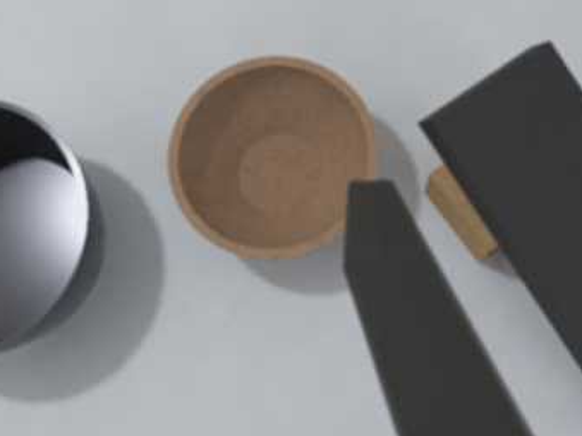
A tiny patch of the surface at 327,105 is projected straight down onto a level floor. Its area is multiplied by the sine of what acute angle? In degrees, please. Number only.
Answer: 31
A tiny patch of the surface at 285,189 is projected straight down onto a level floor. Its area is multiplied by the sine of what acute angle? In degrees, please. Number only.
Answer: 90
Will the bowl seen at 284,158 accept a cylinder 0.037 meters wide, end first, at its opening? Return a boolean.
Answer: True
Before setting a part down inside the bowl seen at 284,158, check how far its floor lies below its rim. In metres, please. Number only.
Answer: 0.033
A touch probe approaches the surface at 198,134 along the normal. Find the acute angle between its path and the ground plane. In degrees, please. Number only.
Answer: 25
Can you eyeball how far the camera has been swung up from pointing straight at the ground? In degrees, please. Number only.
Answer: 13
